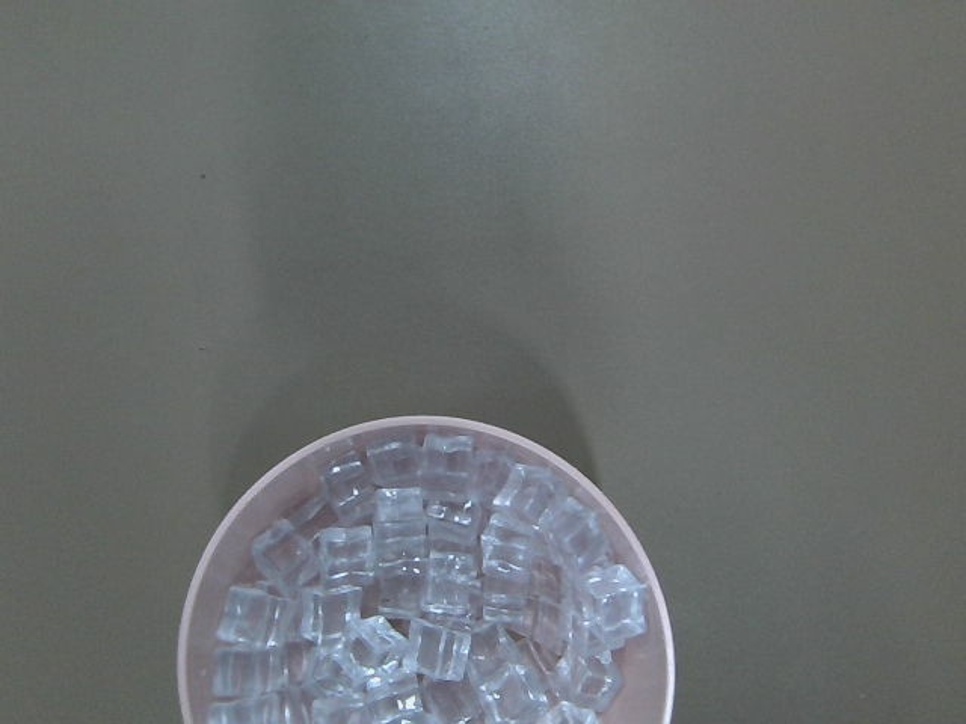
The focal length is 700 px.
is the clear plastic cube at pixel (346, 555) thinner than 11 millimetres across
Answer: No
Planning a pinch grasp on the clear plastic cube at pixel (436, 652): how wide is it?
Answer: 28 millimetres
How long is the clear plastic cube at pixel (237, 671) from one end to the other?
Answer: 31 millimetres
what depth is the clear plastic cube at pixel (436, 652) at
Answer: 325 millimetres
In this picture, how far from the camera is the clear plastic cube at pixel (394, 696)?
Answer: 323 millimetres
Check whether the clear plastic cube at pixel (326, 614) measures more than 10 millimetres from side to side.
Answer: Yes
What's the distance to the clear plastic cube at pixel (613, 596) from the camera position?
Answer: 289 millimetres
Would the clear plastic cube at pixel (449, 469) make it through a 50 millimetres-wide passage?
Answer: Yes
